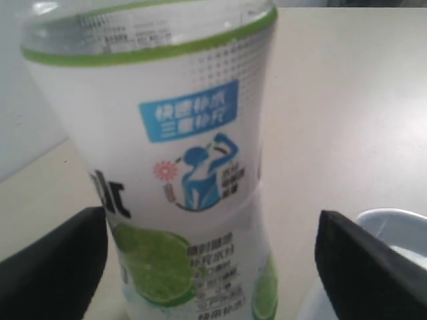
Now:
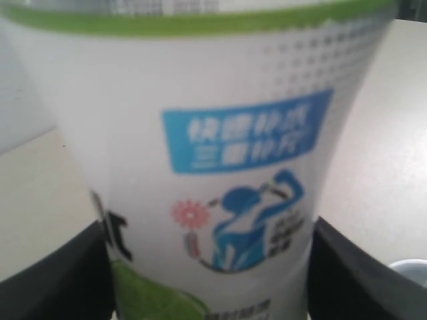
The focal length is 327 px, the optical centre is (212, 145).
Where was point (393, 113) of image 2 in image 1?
[357, 92]
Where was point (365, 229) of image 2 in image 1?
[340, 191]
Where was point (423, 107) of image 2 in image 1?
[383, 84]
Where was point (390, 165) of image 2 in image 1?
[358, 136]
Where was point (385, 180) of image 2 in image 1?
[354, 149]
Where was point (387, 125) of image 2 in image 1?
[353, 103]
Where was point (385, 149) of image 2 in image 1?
[353, 124]
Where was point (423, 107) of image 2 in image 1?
[383, 83]
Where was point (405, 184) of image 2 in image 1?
[371, 150]
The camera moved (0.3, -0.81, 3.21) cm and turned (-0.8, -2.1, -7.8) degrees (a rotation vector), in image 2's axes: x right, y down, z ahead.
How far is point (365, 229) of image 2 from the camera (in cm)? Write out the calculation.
Match in image 1: (340, 191)
Lens distortion: small
Without the rotation = (340, 191) rotated by (0.8, 2.1, 7.8) degrees = (346, 205)
Parallax in y = 205 - 229 = -24 px
Pixels from centre = 205 - 145 = 60 px
Depth = (focal length * move down - pixels from centre * move ahead) / parallax = (327 * (-0.81) - 60 * 3.21) / (-24) = (-264.87 - 192.6) / (-24) = -457.47 / (-24) = 19.1 cm
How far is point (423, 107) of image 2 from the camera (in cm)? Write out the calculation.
Match in image 1: (383, 84)
Lens distortion: small
Without the rotation = (383, 84) rotated by (0.8, 2.1, 7.8) degrees = (406, 103)
Parallax in x = 406 - 423 = -17 px
Pixels from centre = 406 - 212 = 194 px
Depth = (focal length * move right - pixels from centre * move ahead) / parallax = (327 * 0.3 - 194 * 3.21) / (-17) = (98.1 - 622.74) / (-17) = -524.64 / (-17) = 30.9 cm
